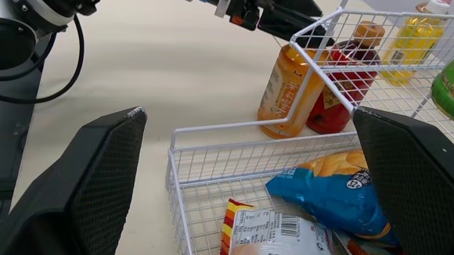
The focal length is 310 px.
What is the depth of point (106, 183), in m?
0.068
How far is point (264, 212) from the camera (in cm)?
27.4
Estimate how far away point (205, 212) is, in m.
0.291
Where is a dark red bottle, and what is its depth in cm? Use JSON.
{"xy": [329, 116], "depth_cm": 39.2}
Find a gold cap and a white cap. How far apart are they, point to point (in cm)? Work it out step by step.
Gold cap: at (368, 32), depth ≈ 34.8 cm
White cap: at (435, 6), depth ≈ 48.1 cm
Difference across the image ≈ 18.3 cm
Depth difference = 48.1 - 34.8 = 13.3 cm
Distance = √(difference across the image² + depth difference²) = √(18.3² + 13.3²) = 22.6 cm
